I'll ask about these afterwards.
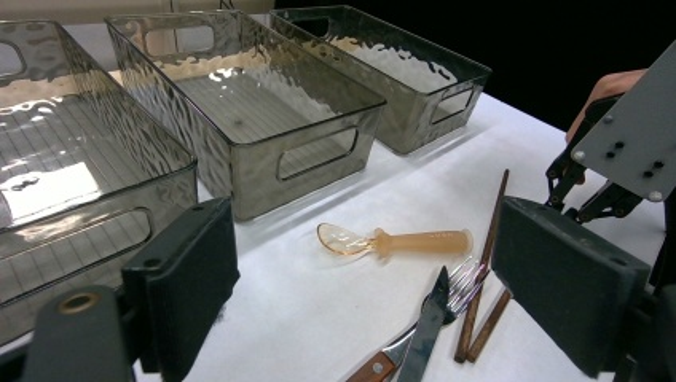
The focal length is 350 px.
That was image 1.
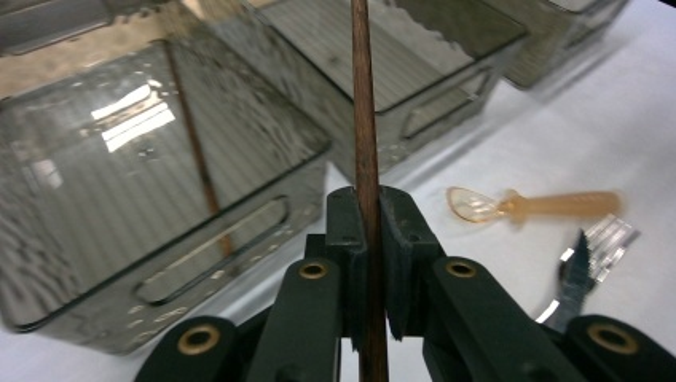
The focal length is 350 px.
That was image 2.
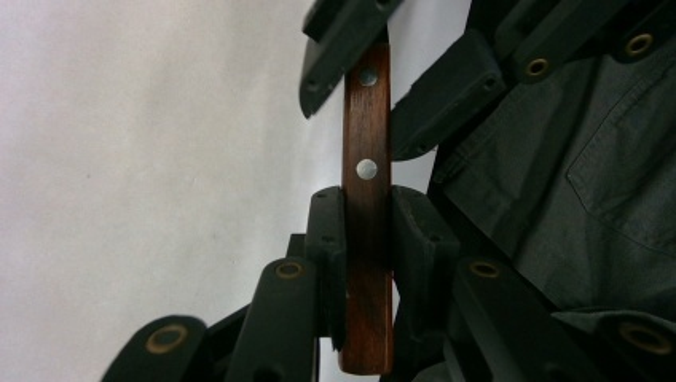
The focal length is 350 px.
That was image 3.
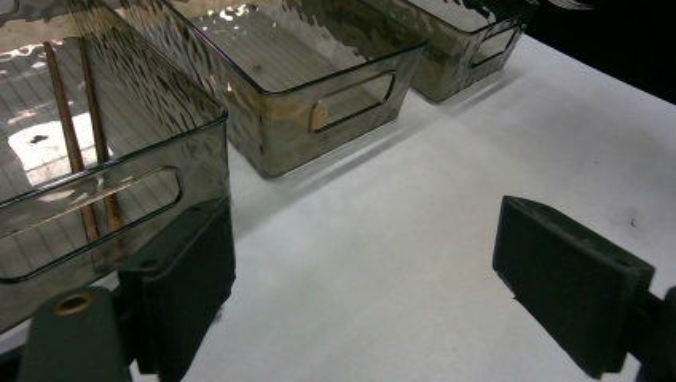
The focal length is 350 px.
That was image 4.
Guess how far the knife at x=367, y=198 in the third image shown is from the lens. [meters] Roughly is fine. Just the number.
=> 0.09
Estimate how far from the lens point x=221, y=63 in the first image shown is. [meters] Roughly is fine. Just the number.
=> 0.45
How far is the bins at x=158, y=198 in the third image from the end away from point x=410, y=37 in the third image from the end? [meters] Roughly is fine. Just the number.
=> 0.27
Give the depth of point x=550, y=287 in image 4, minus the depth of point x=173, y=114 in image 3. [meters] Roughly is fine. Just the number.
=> -0.07
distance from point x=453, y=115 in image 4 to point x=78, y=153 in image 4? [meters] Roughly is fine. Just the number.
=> 0.32
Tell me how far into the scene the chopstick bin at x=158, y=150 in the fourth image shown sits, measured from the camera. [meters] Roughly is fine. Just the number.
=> 0.16
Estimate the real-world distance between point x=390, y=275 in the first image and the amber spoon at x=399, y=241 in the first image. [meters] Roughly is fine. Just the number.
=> 0.03
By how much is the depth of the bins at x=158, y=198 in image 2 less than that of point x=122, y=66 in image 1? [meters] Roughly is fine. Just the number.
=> 0.12
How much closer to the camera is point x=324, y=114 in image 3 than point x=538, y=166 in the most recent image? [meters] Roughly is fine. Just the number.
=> 0.16
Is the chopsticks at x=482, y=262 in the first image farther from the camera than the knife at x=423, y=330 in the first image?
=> Yes
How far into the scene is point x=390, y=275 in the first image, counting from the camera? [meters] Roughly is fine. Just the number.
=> 0.26
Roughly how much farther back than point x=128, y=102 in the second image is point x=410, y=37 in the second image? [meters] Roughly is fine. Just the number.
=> 0.05
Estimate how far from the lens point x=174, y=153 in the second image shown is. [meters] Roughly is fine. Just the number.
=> 0.26
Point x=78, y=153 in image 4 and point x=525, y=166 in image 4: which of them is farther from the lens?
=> point x=525, y=166 in image 4
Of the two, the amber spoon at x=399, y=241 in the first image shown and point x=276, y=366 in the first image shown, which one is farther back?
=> amber spoon at x=399, y=241 in the first image shown
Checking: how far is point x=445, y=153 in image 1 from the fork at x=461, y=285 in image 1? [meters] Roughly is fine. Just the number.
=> 0.19
